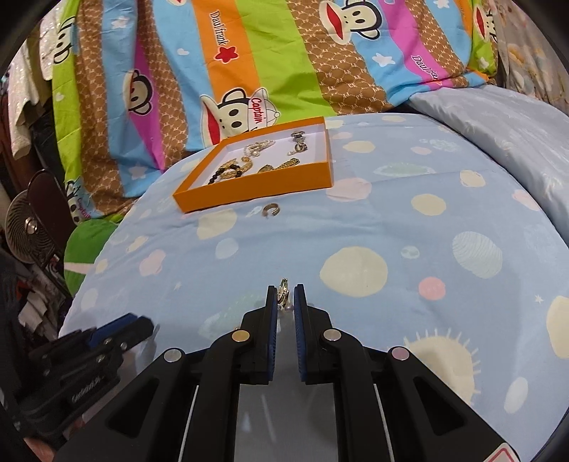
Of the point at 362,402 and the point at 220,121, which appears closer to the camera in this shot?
the point at 362,402

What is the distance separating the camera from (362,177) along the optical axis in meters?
0.232

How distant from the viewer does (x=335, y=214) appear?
0.659 ft

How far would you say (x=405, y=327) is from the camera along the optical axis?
112mm

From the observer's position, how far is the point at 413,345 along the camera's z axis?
0.337 feet

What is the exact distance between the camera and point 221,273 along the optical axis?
189mm

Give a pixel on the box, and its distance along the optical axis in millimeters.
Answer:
(256, 187), 246 millimeters

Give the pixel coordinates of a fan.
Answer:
[26, 227]

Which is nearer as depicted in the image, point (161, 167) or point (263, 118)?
point (263, 118)

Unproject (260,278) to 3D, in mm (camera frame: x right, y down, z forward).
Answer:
(-20, 31, 172)

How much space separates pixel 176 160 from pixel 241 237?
1.683 feet

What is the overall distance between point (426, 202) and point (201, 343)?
230 mm

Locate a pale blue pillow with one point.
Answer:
[498, 135]

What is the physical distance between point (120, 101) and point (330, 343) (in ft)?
2.507

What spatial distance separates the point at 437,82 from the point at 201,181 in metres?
0.641

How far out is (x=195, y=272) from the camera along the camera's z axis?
0.649 ft

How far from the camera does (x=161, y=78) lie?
19.39 inches

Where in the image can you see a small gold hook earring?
(283,288)

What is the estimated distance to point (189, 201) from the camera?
0.892ft

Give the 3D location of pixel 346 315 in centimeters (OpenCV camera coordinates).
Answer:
(3.9, 4.8, 13.1)

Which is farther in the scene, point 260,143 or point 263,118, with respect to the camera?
point 263,118
